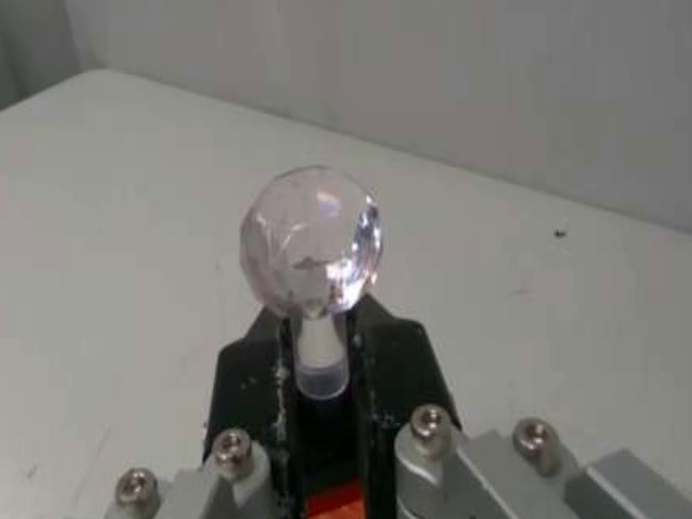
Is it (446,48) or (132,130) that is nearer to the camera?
(446,48)

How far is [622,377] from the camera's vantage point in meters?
0.23

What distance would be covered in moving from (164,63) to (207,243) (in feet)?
0.70

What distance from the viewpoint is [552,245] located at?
0.28 m

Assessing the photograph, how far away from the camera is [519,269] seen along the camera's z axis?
0.885 feet

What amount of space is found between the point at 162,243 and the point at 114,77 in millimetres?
255

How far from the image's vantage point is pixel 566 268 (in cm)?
26.9

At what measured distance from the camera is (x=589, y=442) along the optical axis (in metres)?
0.21

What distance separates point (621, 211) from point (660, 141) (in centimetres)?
3.7

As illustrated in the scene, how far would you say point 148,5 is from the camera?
432mm

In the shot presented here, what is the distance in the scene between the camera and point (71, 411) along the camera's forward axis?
0.21 metres

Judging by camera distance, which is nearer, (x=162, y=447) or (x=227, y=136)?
(x=162, y=447)

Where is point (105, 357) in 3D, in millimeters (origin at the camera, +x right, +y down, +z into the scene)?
(-115, 35, 236)

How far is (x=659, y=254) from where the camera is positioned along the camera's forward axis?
274mm

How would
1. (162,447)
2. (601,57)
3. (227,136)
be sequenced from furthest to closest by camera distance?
(227,136) → (601,57) → (162,447)

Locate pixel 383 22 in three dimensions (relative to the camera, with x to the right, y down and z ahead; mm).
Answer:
(22, -107, 314)

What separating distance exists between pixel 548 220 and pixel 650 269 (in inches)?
1.97

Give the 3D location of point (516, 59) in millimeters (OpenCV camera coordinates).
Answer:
(88, -79, 280)

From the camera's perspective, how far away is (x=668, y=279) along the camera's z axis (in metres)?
0.26

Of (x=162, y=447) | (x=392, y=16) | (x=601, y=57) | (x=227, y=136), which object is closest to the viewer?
(x=162, y=447)

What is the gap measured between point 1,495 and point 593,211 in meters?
0.30

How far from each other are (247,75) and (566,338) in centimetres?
26.9

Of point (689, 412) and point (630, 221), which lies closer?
point (689, 412)
